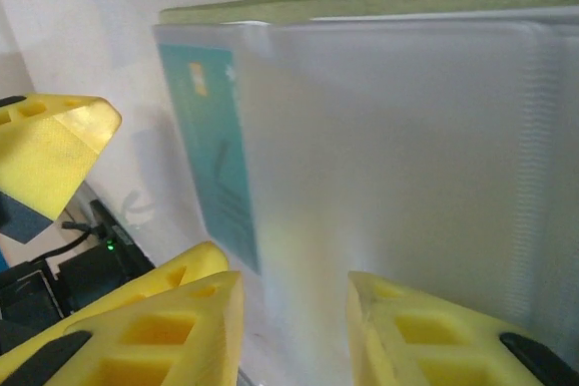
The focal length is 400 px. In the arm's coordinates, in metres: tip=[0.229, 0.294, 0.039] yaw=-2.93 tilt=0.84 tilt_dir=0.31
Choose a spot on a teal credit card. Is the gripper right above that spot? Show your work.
Teal credit card: at (198, 73)
Going straight down, the gripper lands at: (363, 239)
Gap right in the picture ~ -0.075 m
Gap up in the picture ~ 0.028 m
Picture right, in the arm's axes = (cos(yaw), sin(yaw)) = (cos(-2.93), sin(-2.93)) = (-0.978, -0.210)
Picture up, in the arm's axes = (-sin(yaw), cos(yaw)) = (0.210, -0.978)
Move = gap right * picture right + gap up * picture up = -0.075 * (-0.978, -0.210) + 0.028 * (0.210, -0.978) = (0.079, -0.012) m
Goal = tip + move = (0.229, 0.294) + (0.079, -0.012) = (0.308, 0.282) m
Length of the move = sqrt(0.079**2 + (-0.012)**2) = 0.080 m
Lined up (within 0.02 m)? 0.080 >= 0.02, so no
